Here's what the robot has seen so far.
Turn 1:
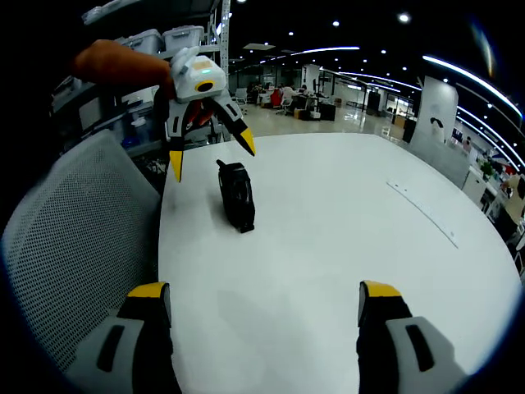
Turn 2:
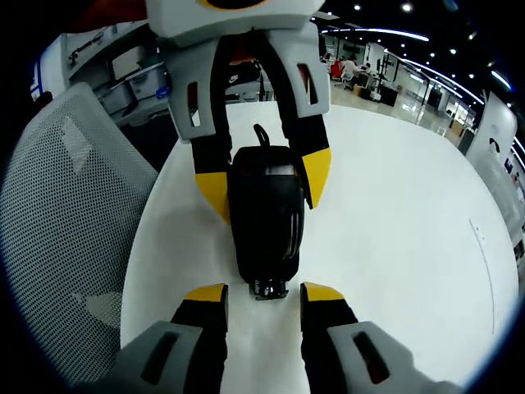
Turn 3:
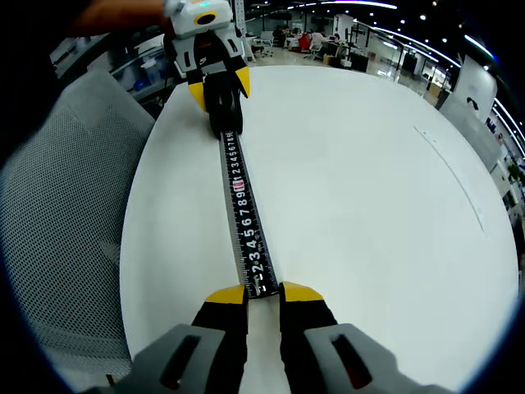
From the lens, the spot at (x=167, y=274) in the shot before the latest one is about 0.133m away.
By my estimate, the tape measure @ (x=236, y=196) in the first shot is 0.259m from the camera.
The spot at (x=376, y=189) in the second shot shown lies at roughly 0.202m from the camera.
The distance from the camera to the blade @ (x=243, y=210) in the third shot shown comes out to 0.150m.
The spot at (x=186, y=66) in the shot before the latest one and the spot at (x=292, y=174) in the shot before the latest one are 0.092m apart.
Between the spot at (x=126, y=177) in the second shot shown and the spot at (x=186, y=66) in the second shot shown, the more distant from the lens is the spot at (x=126, y=177) in the second shot shown.
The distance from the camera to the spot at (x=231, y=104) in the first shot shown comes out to 0.252m.
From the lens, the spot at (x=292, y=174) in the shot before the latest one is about 0.098m away.
